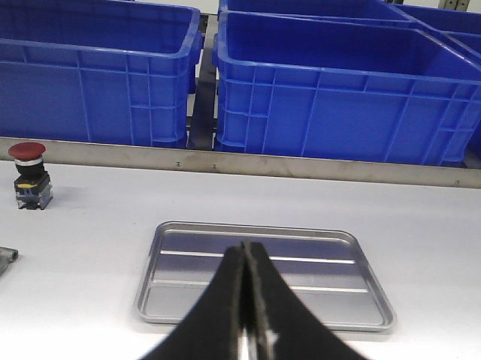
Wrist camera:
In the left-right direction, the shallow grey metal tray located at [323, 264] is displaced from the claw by 9 cm right.
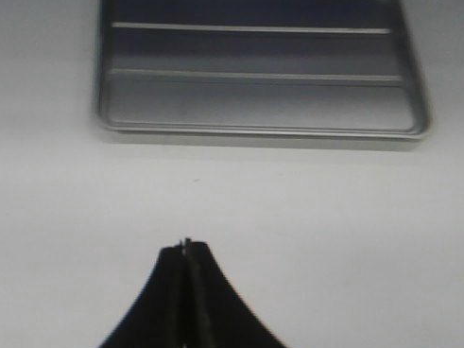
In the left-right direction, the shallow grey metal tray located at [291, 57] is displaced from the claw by 8 cm right.
